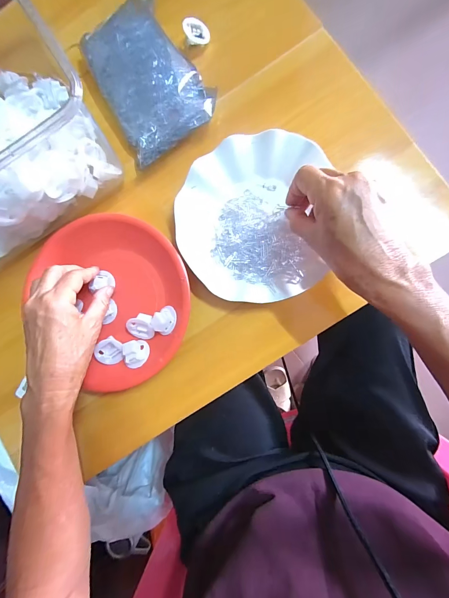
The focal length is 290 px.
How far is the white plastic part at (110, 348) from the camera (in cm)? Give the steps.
Endpoints: (110, 335), (110, 365)
True span: about 3.4 cm
Span in the image = 365 - 335 = 30 px
Distance = focal length * true span / span in the image = 290 * 3.4 / 30 = 32.9 cm
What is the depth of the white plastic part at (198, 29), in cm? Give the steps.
Endpoints: (195, 17), (195, 46)
True span: about 3.4 cm
Span in the image = 46 - 17 = 29 px
Distance = focal length * true span / span in the image = 290 * 3.4 / 29 = 34.0 cm
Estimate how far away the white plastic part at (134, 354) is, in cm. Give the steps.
Endpoints: (134, 340), (134, 369)
True span: about 3.3 cm
Span in the image = 369 - 340 = 29 px
Distance = focal length * true span / span in the image = 290 * 3.3 / 29 = 33.0 cm
